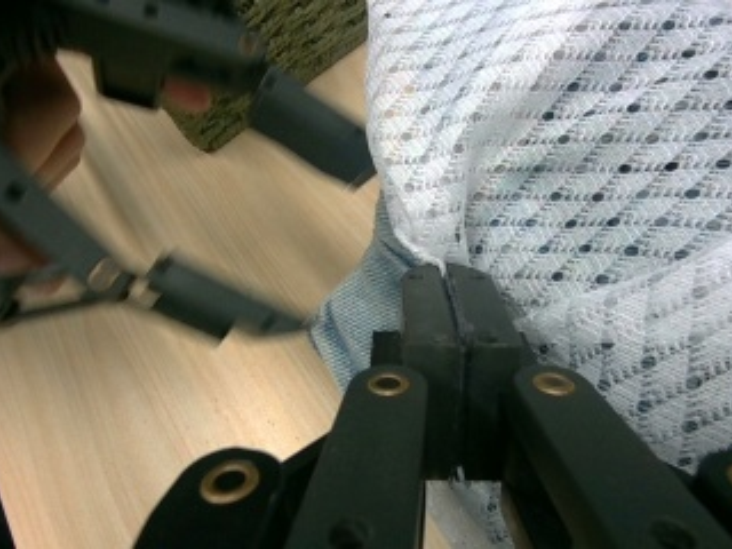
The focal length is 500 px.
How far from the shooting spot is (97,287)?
115 mm

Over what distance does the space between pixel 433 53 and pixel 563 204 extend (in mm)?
51

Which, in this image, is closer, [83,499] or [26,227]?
[26,227]

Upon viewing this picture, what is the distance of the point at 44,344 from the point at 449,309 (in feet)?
0.79

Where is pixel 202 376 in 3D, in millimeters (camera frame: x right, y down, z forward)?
(-73, 46, 227)

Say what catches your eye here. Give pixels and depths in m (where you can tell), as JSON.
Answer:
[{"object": "woven basket", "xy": [293, 46], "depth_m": 0.262}, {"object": "mesh bag", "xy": [659, 181]}, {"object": "blue fabric", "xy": [355, 314]}]

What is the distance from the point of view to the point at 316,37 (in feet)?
0.87

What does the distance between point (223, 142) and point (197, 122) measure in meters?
0.02

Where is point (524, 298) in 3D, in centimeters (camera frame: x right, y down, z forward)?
(3.5, 0.5, 10.8)

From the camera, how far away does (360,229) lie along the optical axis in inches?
9.35

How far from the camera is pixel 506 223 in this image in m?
0.12

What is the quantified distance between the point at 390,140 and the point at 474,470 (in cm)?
7.8

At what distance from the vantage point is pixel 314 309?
226mm

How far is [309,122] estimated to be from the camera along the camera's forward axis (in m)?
0.15

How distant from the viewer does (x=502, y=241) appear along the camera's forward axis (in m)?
0.11

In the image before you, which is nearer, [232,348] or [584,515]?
[584,515]

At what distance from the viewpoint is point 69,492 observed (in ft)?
0.72

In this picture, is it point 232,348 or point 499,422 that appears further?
point 232,348
